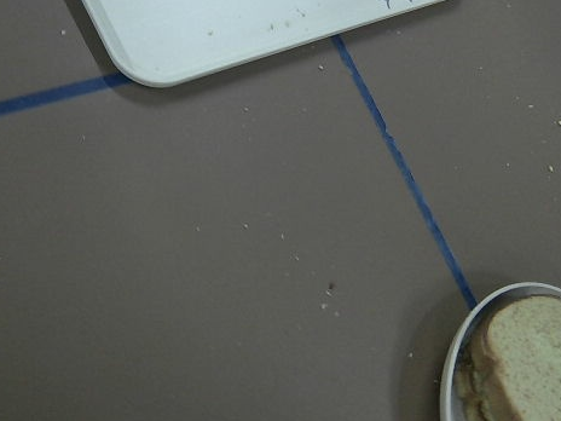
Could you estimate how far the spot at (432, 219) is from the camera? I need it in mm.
Relative to the camera, the spot at (432, 219) sits at a depth of 465 mm.

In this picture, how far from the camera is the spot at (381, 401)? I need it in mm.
The range from the camera to the spot at (381, 401) is 398 mm.

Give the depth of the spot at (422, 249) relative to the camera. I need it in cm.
Relative to the camera, the spot at (422, 249) sits at a depth of 45.2 cm.

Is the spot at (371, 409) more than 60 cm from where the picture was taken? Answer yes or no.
no

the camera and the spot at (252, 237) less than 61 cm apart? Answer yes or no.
yes

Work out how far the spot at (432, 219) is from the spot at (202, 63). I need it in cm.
Measured point to point, the spot at (432, 219) and the spot at (202, 63) are 22.1 cm apart.

